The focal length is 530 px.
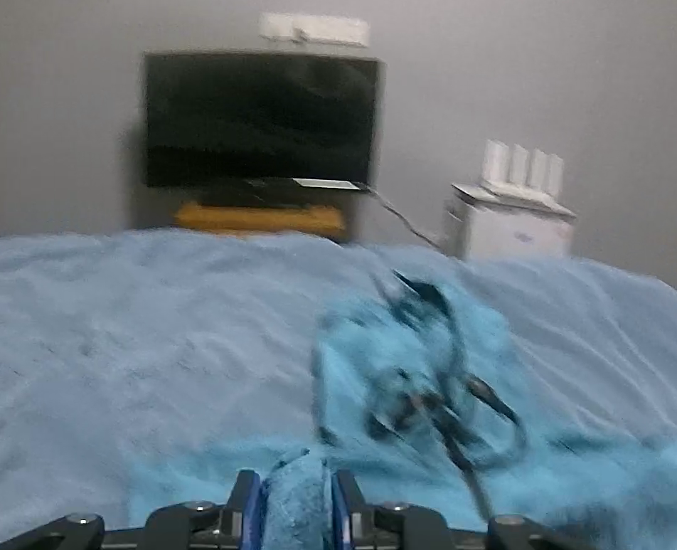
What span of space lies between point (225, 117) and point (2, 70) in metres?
0.950

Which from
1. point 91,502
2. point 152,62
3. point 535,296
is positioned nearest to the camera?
point 91,502

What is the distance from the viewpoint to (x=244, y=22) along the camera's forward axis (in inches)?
66.81

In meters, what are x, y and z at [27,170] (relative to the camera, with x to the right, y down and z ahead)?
(-1.174, -0.445, 1.782)

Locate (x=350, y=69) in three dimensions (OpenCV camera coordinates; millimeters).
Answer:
(49, -674, 1657)

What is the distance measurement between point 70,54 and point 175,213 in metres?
0.744

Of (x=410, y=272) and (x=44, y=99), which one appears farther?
(x=44, y=99)

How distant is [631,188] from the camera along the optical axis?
6.354 feet

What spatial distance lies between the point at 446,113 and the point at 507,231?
465mm

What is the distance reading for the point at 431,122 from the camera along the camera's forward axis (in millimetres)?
1831

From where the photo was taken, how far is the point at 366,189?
1778 millimetres

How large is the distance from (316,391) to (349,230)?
136.4 centimetres

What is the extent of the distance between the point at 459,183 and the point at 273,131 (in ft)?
2.252

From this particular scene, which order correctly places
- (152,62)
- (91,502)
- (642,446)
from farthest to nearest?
1. (152,62)
2. (642,446)
3. (91,502)

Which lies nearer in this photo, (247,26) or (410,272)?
(410,272)

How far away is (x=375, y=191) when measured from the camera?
1885 millimetres

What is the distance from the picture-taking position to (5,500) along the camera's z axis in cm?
37.1

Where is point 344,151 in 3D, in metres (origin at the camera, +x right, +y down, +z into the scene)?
(0.024, -0.411, 1.740)

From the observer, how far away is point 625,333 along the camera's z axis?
30.87 inches

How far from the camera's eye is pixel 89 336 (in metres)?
0.662

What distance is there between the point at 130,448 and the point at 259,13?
5.363 feet

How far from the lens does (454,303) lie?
0.703 metres

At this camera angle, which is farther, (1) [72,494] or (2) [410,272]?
(2) [410,272]
